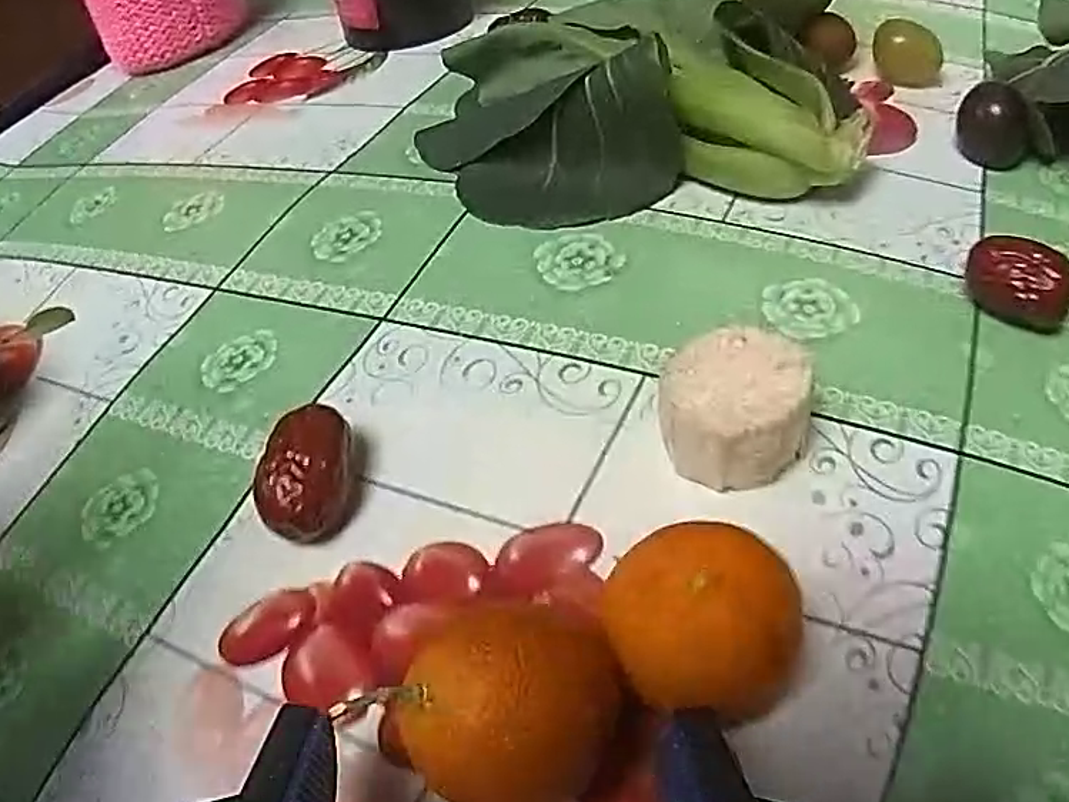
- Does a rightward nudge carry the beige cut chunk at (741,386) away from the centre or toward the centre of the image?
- Away from the centre
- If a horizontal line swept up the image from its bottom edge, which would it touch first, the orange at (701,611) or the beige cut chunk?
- The orange
